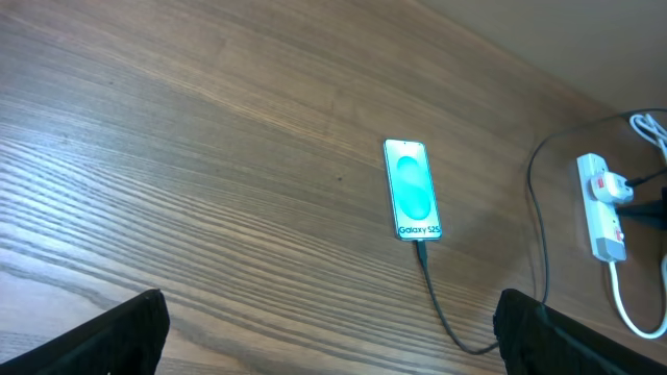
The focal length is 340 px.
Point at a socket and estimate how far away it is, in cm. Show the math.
Pixel: (608, 245)
Edge pixels: (584, 210), (613, 205)
Apparent size = sqrt((613 - 584)^2 + (210 - 205)^2) = 29 px
Physical size ≈ 5.0 cm
Depth = focal length * physical size / apparent size = 340 * 5.0 / 29 = 58.6 cm
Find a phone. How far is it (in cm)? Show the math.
Pixel: (409, 171)
Edge pixels: (404, 141), (419, 239)
Apparent size = sqrt((419 - 404)^2 + (239 - 141)^2) = 99 px
Physical size ≈ 14.3 cm
Depth = focal length * physical size / apparent size = 340 * 14.3 / 99 = 49.1 cm
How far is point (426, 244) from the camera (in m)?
0.454
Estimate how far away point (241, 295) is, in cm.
34.4
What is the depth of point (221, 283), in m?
0.341
